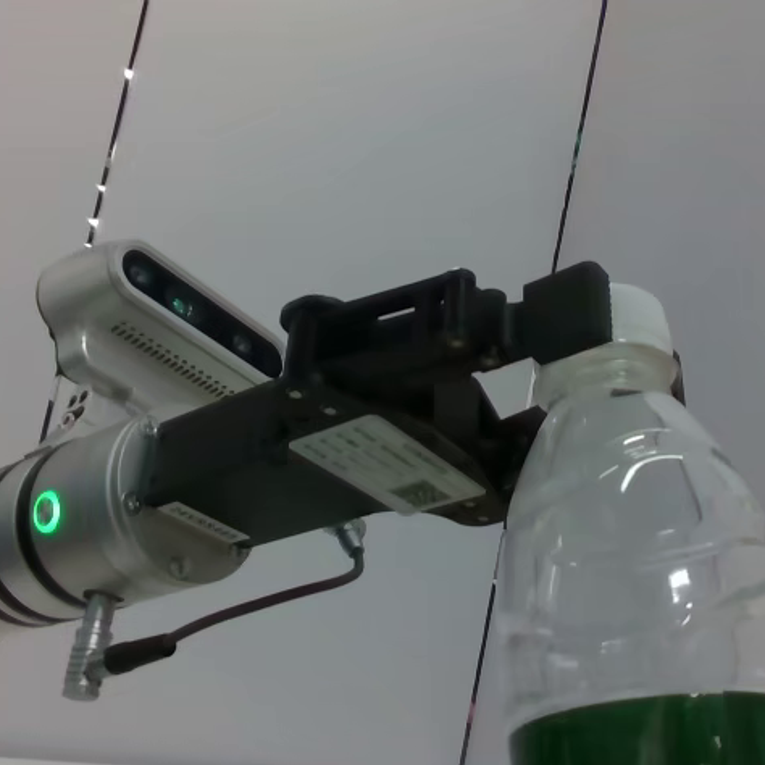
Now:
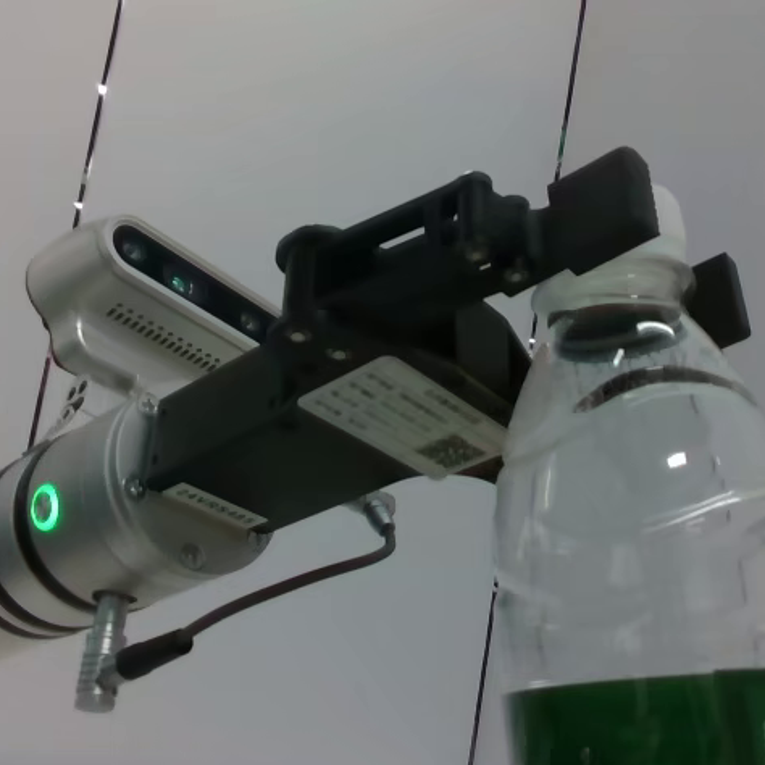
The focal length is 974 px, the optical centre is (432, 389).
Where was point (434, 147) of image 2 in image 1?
[451, 147]
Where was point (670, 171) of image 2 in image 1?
[681, 180]
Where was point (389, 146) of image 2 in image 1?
[406, 144]
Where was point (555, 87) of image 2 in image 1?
[573, 91]
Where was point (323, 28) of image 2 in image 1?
[345, 26]
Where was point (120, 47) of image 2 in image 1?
[145, 39]
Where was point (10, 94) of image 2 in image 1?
[36, 82]
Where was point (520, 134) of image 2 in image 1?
[536, 137]
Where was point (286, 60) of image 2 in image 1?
[307, 57]
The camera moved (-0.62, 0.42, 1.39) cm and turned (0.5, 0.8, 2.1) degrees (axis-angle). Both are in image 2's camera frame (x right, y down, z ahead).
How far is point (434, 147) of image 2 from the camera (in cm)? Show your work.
In image 1: (451, 147)
Lens distortion: small
With the camera's turn undone = (451, 147) rotated by (-0.5, -0.8, -2.1) degrees = (429, 156)
Parallax in y = 156 - 147 = 9 px, too small to triangulate
Estimated depth ≈ 87.1 cm
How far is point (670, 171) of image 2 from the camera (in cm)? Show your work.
In image 1: (681, 180)
Lens distortion: small
With the camera's turn undone = (681, 180) rotated by (-0.5, -0.8, -2.1) degrees = (658, 181)
Parallax in x = 658 - 670 = -12 px
Pixels from centre = 658 - 432 = 226 px
Depth = (focal length × move right - pixels from centre × move ahead) / parallax = (974 × (-0.62) - 226 × 1.39) / (-12) = (-603.88 - 314.14) / (-12) = -918.02 / (-12) = 76.5 cm
